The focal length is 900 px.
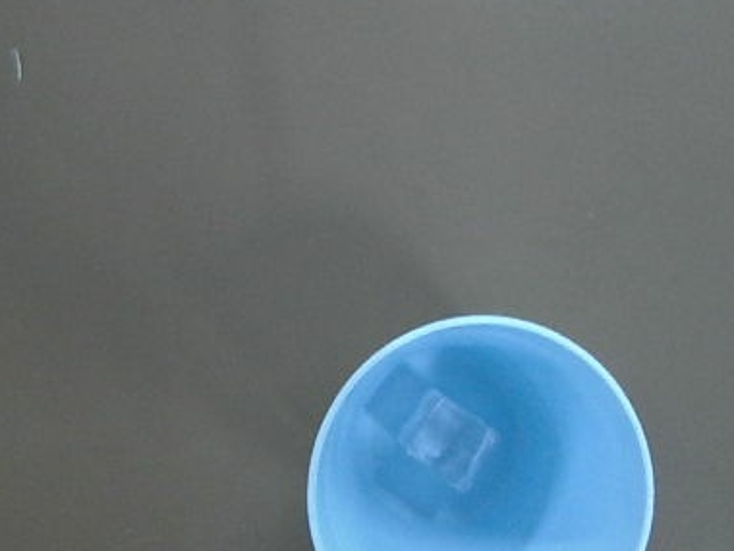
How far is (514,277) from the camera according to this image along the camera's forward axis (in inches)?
11.06

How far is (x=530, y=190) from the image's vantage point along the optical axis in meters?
0.282

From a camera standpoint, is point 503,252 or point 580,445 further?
point 503,252

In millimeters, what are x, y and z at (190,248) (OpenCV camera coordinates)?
(-54, -8, 278)

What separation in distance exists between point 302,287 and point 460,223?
0.053 m

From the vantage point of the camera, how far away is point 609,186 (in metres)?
0.283

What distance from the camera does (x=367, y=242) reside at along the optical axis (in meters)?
0.280

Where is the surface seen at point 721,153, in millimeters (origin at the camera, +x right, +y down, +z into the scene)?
(115, -40, 285)

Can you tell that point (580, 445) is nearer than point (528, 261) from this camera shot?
Yes

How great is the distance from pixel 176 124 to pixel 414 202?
7.7 centimetres

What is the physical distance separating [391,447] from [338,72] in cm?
11.6

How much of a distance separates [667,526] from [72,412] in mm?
186

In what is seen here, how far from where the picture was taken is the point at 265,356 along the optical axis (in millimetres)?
278

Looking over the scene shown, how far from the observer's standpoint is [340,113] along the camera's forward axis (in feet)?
0.922

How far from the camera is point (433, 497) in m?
0.268

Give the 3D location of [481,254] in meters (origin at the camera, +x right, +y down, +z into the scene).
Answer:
(0.036, -0.007, 0.281)

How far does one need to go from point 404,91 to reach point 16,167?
120 millimetres

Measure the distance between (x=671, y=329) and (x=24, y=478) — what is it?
202mm

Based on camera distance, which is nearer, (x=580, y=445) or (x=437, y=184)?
(x=580, y=445)

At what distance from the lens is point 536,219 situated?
282mm

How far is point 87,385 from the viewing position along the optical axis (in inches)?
10.85
